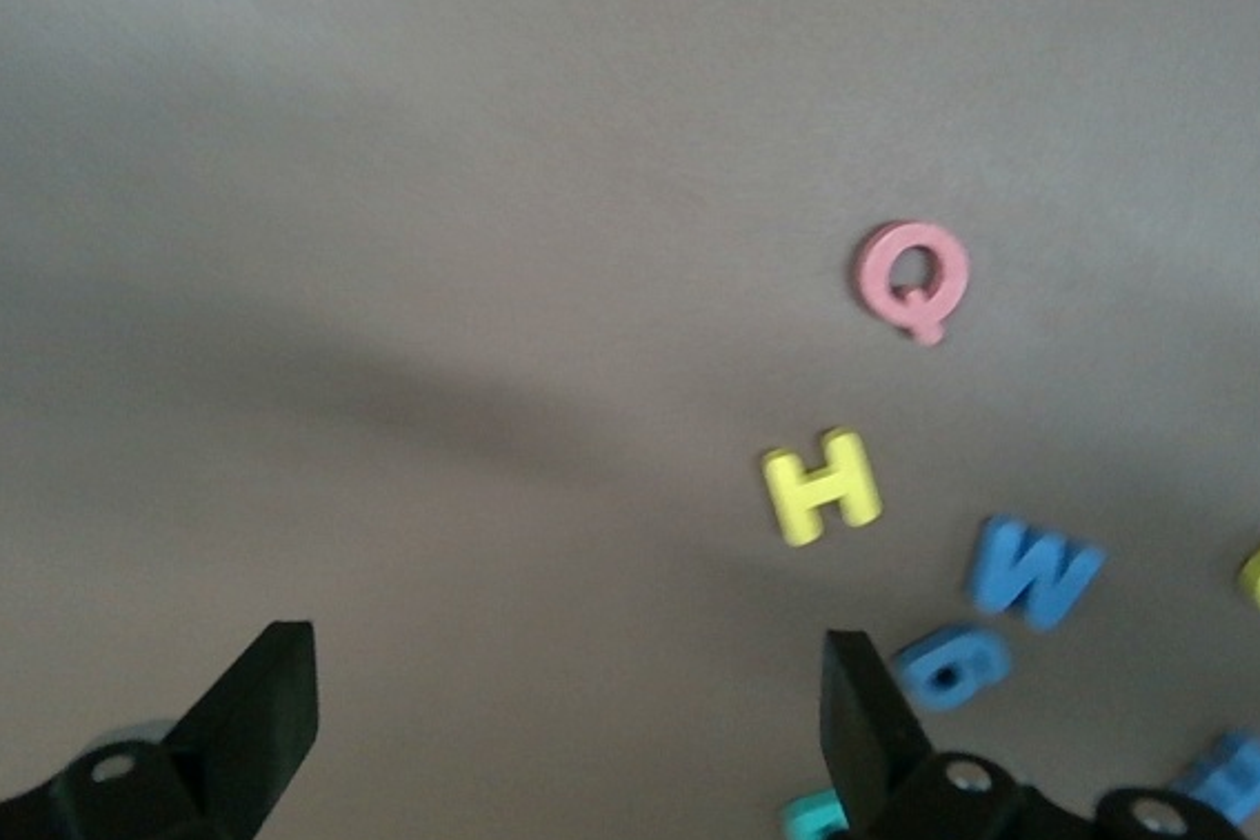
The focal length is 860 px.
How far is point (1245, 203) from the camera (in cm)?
27.3
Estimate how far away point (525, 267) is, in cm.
26.9
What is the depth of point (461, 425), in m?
0.279
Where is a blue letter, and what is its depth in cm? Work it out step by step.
Position in the image: (1041, 570)
Opposite edges: (976, 558), (1081, 593)
Span in the image = sqrt((1081 - 976)**2 + (593 - 558)**2) = 111 px
Physical span ~ 3.9 cm
Distance = focal length * physical span / span in the image = 860 * 3.9 / 111 = 30.2 cm
